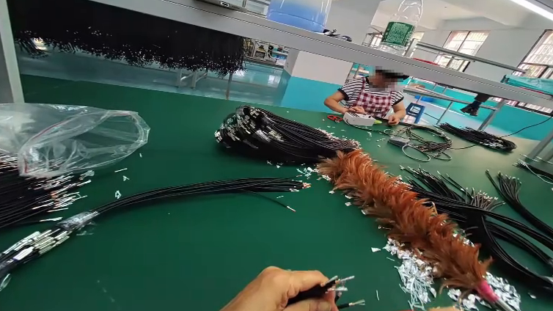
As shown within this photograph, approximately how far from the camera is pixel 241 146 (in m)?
0.699

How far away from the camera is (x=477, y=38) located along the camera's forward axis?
5537 millimetres

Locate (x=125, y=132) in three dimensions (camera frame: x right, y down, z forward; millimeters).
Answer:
(-408, -93, 735)

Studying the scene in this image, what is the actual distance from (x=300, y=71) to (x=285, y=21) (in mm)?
1574

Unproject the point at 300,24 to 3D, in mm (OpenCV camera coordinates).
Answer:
(40, -330, 385)

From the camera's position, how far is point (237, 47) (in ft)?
5.700

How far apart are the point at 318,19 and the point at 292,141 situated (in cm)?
38.4

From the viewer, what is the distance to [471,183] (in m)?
0.774

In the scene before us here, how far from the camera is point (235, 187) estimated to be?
1.758 ft

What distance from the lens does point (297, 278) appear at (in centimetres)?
27.0

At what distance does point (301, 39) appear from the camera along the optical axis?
1.155ft

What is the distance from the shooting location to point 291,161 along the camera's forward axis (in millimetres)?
732

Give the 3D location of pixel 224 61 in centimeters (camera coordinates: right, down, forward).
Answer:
(-41.3, -96.6, 175.5)

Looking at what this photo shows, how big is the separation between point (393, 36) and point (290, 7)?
217 millimetres

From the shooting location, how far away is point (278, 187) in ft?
1.936
